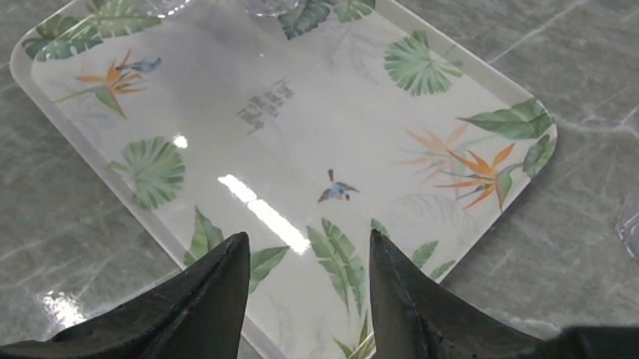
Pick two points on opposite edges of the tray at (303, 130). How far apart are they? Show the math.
Physical size ≈ 30.9 cm
Edges: (156, 239), (392, 1)
Size in the image = √((392 - 156)² + (239 - 1)²) = 335 px
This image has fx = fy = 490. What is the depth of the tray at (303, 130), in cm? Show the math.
Depth = focal length × physical size / size in the image = 490 × 30.9 / 335 = 45.2 cm
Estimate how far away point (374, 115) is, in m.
0.43
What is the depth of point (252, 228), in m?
0.39
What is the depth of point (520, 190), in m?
0.39
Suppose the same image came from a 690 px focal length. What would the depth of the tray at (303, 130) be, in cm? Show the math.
Depth = focal length × physical size / size in the image = 690 × 30.9 / 335 = 63.6 cm
